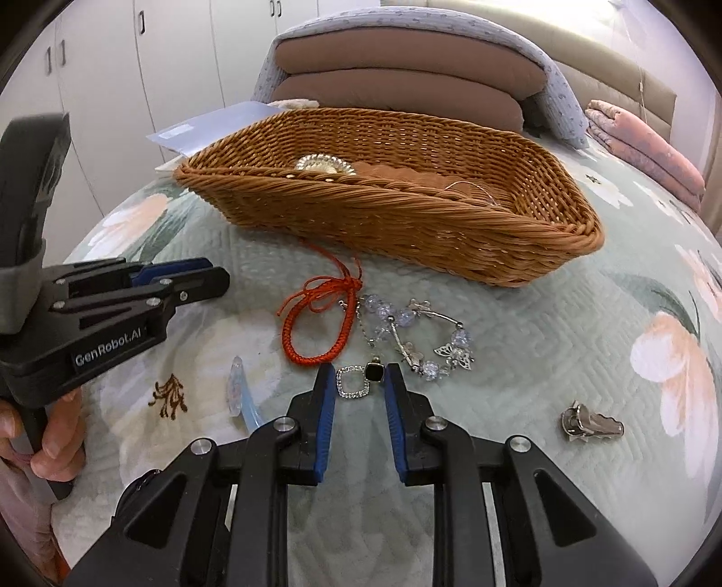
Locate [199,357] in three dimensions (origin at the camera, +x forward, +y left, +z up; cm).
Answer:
(13.3, 8.9, -3.1)

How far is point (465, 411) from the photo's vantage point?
112 millimetres

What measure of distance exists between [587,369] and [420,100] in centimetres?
58.1

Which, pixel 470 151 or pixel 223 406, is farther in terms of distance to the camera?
pixel 470 151

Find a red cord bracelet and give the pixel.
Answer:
[312,334]

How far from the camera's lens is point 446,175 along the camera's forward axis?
24.1 cm

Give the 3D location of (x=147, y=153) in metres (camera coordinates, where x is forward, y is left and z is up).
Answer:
(0.761, 0.866, 0.604)

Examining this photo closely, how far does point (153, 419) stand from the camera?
0.108 meters

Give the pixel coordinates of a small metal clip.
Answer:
(591,425)

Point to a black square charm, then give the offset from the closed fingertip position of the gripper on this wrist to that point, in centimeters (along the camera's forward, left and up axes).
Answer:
[375,373], offset (-0.5, -0.6, 0.4)

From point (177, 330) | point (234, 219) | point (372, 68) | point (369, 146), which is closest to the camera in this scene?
point (177, 330)

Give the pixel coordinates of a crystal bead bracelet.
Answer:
(420, 334)

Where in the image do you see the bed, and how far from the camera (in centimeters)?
(519, 361), 12.6 centimeters

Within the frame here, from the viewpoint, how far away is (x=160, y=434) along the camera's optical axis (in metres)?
0.103

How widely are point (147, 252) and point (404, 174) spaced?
0.256 m

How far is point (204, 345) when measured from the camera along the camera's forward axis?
5.47 inches

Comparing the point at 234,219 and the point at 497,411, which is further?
the point at 234,219

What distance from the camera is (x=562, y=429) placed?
98 millimetres

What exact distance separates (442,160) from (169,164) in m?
0.446

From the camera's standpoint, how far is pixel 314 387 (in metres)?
0.098

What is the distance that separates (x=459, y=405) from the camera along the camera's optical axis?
0.376ft

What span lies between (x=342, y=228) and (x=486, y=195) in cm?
13.9
